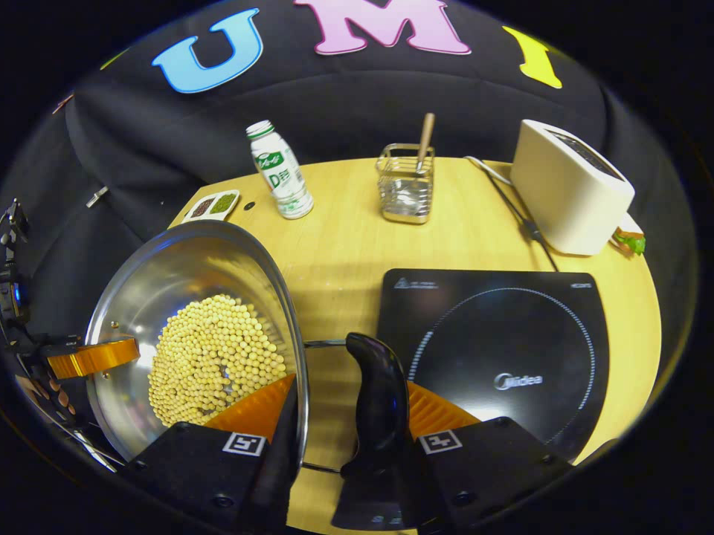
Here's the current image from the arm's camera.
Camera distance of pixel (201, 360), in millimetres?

That's 174mm.

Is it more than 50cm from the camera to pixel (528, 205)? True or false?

False.

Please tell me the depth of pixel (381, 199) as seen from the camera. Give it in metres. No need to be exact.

About 0.34m from the camera.

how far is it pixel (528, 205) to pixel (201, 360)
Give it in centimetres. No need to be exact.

Roughly 52cm in a straight line.

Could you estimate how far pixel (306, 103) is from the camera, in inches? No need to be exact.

The depth is 18in.

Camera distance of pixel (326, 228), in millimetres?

Approximately 390mm.

